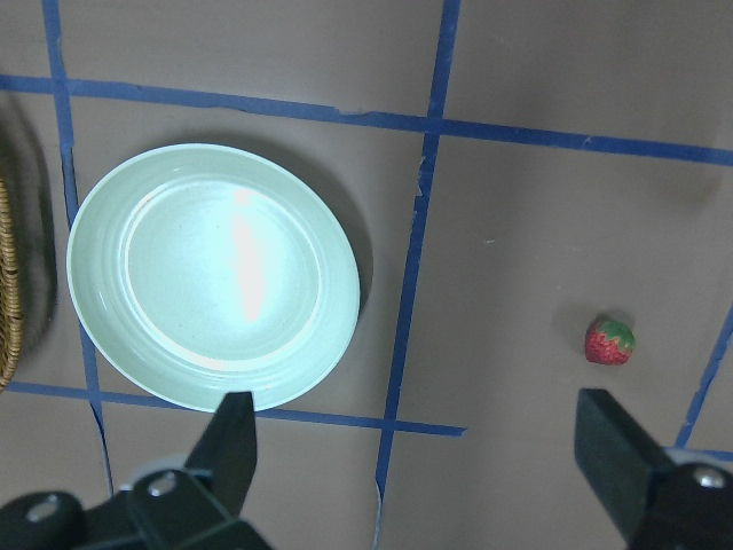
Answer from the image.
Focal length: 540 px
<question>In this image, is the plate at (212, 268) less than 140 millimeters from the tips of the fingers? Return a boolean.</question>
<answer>false</answer>
